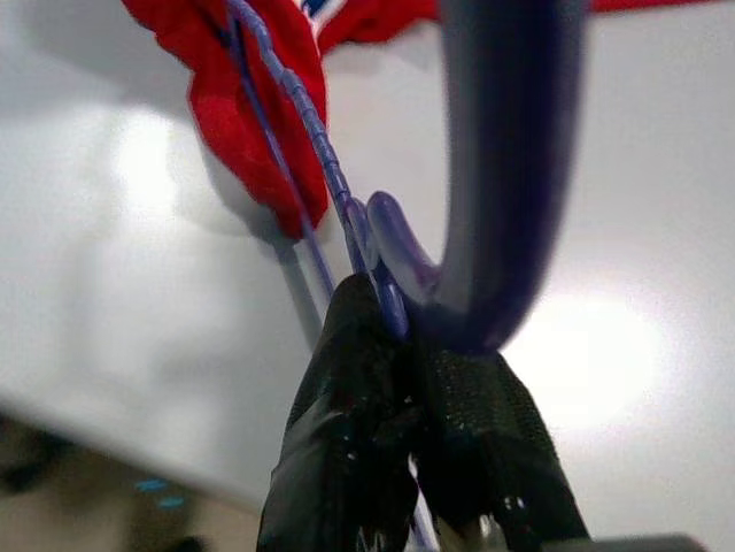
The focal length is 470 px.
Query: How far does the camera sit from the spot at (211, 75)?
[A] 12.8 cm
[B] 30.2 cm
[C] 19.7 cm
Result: [C]
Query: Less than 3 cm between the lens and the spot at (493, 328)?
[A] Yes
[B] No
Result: [B]
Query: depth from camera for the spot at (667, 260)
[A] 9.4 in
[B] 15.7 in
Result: [A]
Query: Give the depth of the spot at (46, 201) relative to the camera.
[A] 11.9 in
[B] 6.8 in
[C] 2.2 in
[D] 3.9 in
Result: [B]
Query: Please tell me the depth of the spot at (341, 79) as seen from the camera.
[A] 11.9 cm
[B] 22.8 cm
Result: [B]
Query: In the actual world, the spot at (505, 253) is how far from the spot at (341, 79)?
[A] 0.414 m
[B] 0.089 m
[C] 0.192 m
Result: [C]
